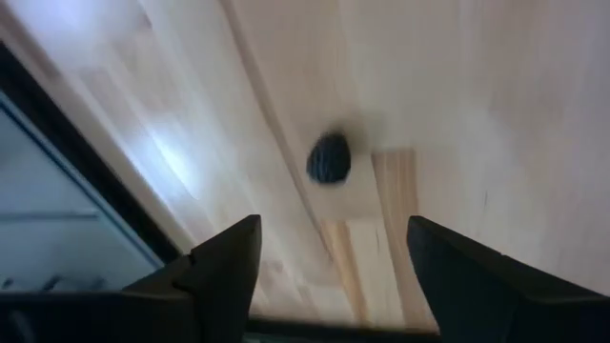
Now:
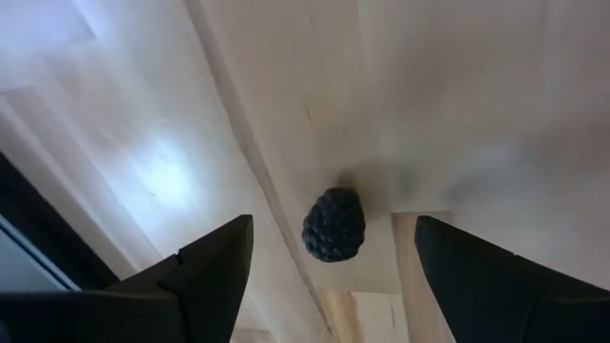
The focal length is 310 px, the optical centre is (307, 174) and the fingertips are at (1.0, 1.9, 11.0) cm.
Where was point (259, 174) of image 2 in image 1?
[273, 128]
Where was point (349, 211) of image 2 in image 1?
[339, 148]
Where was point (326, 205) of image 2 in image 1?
[322, 145]
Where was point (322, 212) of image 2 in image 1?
[320, 150]
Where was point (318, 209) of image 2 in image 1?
[317, 149]
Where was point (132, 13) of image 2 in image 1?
[181, 11]
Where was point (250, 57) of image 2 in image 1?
[267, 39]
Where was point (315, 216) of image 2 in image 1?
[316, 153]
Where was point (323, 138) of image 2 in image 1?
[319, 94]
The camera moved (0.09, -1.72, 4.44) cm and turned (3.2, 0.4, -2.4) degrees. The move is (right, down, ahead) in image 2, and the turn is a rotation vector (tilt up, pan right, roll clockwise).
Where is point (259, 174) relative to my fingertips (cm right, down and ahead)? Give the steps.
Match in image 1: (273, 128)
Lens distortion: small
Corrected for the turn = (273, 128) rotated by (-3.2, -0.4, 2.4) degrees = (273, 144)
Shift in y = 144 - 174 = -30 px
Pixels from centre = 144 - 174 = -30 px
Depth = (focal length * move down - pixels from centre * move ahead) / shift = (310 * (-1.72) - (-30) * 4.44) / (-30) = (-533.2 - (-133.2)) / (-30) = -400 / (-30) = 13.3 cm
Right of the camera = (x - centre x) * depth / focal length = (259 - 307) * 13.3 / 310 = -2.1 cm
Down from the camera = (y - centre y) * depth / focal length = (174 - 174) * 13.3 / 310 = 0.0 cm
From the fingertips = (right, down, depth) - fingertips = (-2.1, 0.0, 13.3) - (1.0, 1.9, 11.0) = (-3.1, -1.9, 2.3) cm
Would closing now pinch that exact spot? no
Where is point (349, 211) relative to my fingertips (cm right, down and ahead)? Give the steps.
Match in image 1: (339, 148)
Lens distortion: small
Corrected for the turn = (339, 148) rotated by (-3.2, -0.4, 2.4) degrees = (337, 167)
Shift in y = 167 - 211 = -44 px
Pixels from centre = 167 - 174 = -7 px
Depth = (focal length * move down - pixels from centre * move ahead) / shift = (310 * (-1.72) - (-7) * 4.44) / (-44) = (-533.2 - (-31.08)) / (-44) = -502.12 / (-44) = 11.4 cm
Right of the camera = (x - centre x) * depth / focal length = (349 - 307) * 11.4 / 310 = 1.5 cm
Down from the camera = (y - centre y) * depth / focal length = (211 - 174) * 11.4 / 310 = 1.4 cm
From the fingertips = (right, down, depth) - fingertips = (1.5, 1.4, 11.4) - (1.0, 1.9, 11.0) = (0.5, -0.5, 0.4) cm
Would closing now pinch that exact spot? maybe
